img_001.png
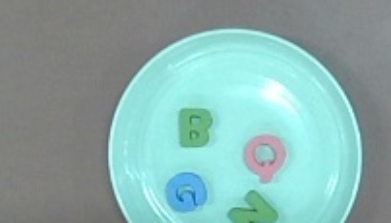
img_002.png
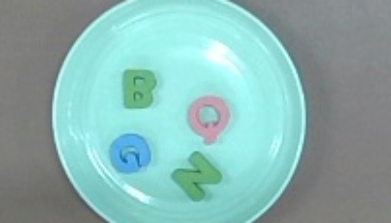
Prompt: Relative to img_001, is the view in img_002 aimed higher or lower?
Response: Lower

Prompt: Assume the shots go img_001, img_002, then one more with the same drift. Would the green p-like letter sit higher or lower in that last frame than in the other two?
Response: Higher

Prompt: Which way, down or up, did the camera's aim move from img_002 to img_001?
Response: Up

